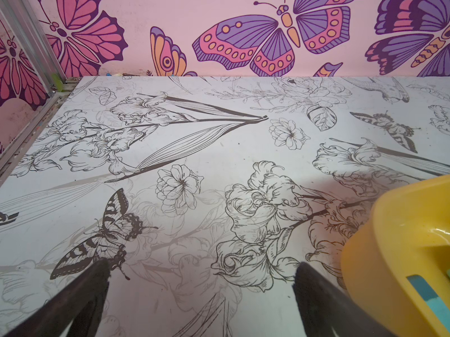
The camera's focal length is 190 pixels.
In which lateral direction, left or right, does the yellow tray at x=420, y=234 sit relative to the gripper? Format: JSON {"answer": "right"}
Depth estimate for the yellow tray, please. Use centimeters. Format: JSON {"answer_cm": 18.1}
